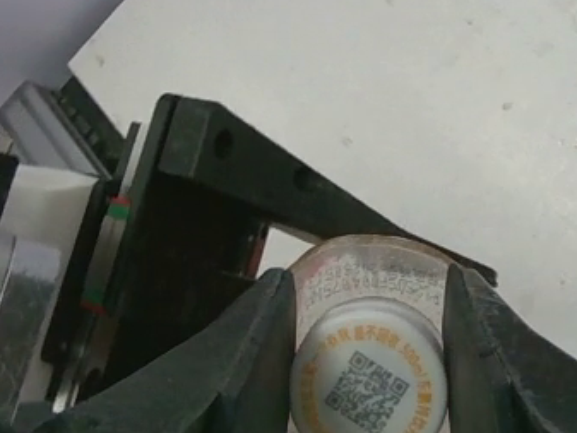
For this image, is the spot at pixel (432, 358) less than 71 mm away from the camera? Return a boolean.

False

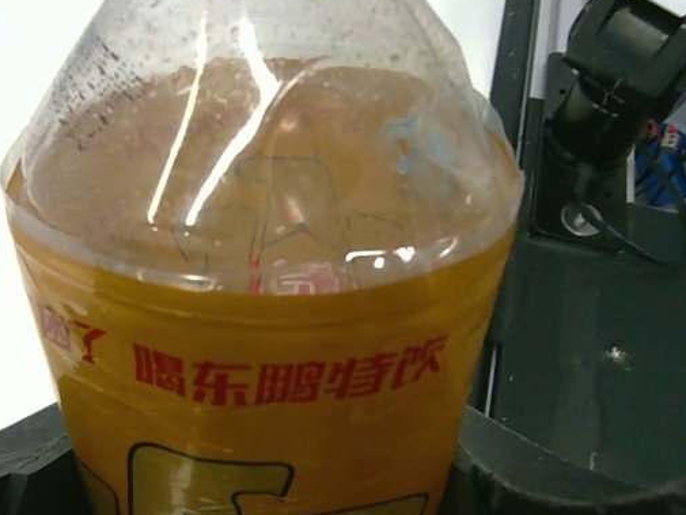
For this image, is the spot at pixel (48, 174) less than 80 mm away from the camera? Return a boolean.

True

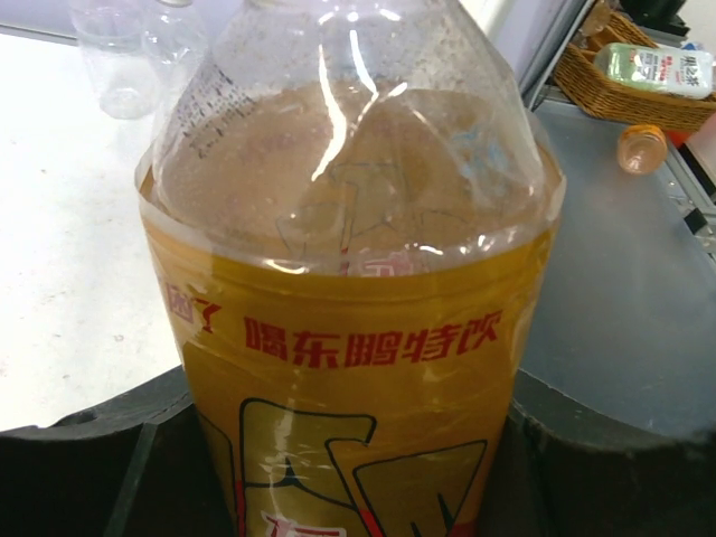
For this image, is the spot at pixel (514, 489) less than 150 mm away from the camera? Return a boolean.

True

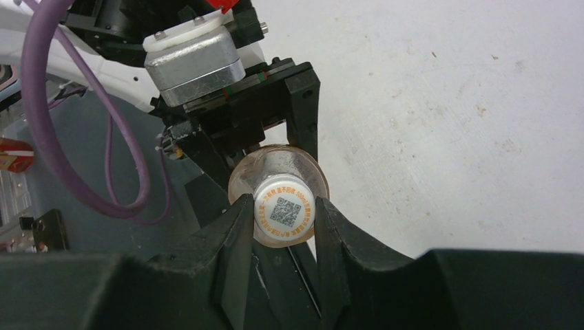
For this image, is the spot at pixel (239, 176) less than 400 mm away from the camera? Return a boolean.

True

